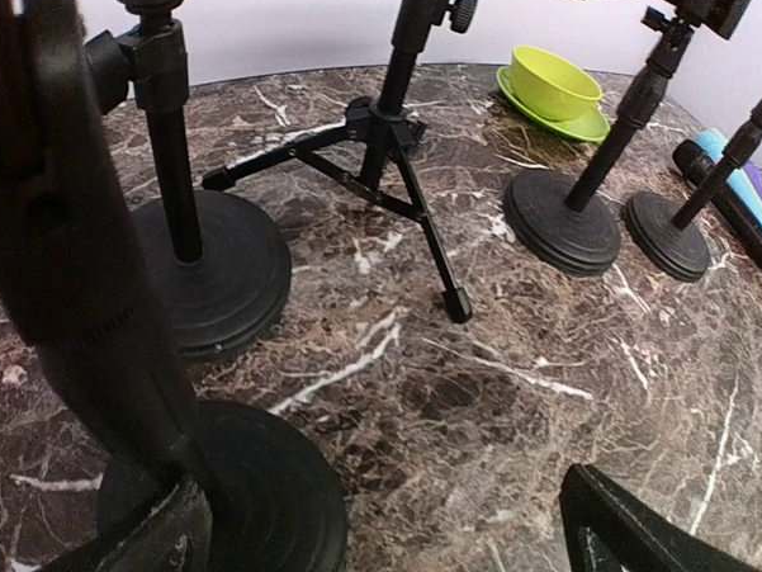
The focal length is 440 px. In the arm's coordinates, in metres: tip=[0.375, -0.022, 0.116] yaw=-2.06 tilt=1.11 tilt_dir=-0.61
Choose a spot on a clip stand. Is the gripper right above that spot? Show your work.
Clip stand: pixel (559, 220)
Going straight down, the gripper lands at: (340, 527)
Gap right in the image ≈ 0.158 m
Gap up in the image ≈ 0.207 m
Image right, in the arm's axes = (cos(yaw), sin(yaw)) = (cos(-2.06), sin(-2.06)) = (-0.470, -0.883)
Image up, in the arm's axes = (-sin(yaw), cos(yaw)) = (0.883, -0.470)
Move = gap right · image right + gap up · image up = 0.158 · (-0.470, -0.883) + 0.207 · (0.883, -0.470) = (0.109, -0.237) m
Target = tip + move = (0.375, -0.022) + (0.109, -0.237) = (0.484, -0.259) m
Distance to move = √(0.109² + (-0.237)²) = 0.261 m
Lined up (within 0.02 m)? 0.261 ≥ 0.02, so no
